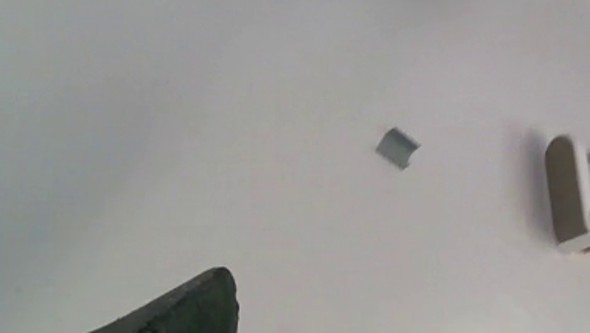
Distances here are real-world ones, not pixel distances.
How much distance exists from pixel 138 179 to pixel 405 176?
0.398 feet

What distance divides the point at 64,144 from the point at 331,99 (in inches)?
4.58

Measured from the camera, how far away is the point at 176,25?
0.310 metres

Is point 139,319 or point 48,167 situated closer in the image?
point 139,319

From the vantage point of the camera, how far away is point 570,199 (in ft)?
1.095

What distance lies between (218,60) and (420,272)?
0.432 ft

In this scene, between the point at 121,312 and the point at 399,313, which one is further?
the point at 399,313

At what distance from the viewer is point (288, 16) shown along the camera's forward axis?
1.093 ft

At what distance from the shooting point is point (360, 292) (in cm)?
29.2

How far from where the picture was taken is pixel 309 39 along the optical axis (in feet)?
1.091

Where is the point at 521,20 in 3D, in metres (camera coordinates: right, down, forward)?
(0.138, -0.090, 0.397)

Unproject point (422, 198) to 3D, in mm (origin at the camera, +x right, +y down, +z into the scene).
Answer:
(62, 15, 322)

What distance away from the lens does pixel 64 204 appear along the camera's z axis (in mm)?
265

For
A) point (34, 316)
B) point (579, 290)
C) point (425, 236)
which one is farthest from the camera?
point (579, 290)

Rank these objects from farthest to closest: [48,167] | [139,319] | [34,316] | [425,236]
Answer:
[425,236] → [48,167] → [34,316] → [139,319]

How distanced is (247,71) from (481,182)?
12.9 cm

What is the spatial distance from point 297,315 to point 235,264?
33mm

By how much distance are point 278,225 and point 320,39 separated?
0.329 feet

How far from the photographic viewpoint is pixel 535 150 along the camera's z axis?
1.187 ft

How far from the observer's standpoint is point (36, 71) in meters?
0.281

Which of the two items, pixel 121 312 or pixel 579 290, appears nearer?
pixel 121 312

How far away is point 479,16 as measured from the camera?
1.261 ft

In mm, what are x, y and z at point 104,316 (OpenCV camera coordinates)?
(-66, 54, 255)
